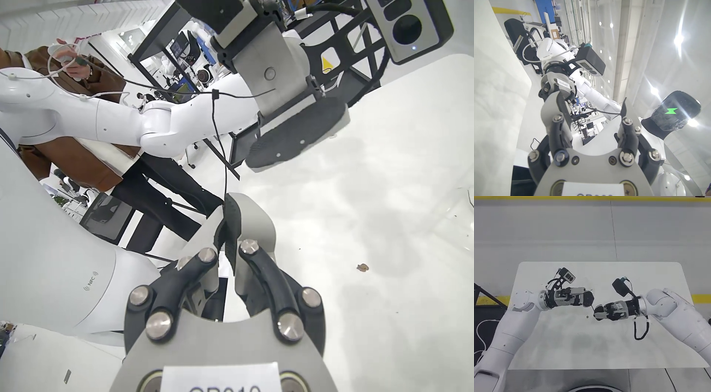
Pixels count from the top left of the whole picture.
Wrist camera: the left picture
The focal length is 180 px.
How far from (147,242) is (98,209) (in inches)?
29.16

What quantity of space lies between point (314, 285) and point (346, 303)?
0.148ft

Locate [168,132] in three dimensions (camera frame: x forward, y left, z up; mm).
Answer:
(384, 131, 136)

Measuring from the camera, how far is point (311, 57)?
6.39 inches

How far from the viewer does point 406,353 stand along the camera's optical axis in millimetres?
165

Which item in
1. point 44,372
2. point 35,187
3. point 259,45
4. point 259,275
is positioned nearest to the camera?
point 259,275

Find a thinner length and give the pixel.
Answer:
[240,97]

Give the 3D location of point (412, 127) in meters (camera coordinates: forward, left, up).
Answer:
(0.294, -0.332, 0.126)

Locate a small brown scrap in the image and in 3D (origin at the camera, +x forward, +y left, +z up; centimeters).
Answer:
(361, 267), at (23.8, -18.2, -9.6)

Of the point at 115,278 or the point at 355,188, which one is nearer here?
the point at 355,188

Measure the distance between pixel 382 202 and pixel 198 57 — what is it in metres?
2.46

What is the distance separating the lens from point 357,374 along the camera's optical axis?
18.0 cm

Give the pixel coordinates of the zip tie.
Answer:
[220,148]

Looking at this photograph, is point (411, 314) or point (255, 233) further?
point (411, 314)

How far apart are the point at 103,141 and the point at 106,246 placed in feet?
0.77

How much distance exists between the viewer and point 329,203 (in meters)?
0.32

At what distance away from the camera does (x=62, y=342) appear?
148.5 cm

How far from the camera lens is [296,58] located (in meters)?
0.14

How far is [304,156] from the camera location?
1.398 ft

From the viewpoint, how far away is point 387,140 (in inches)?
12.33
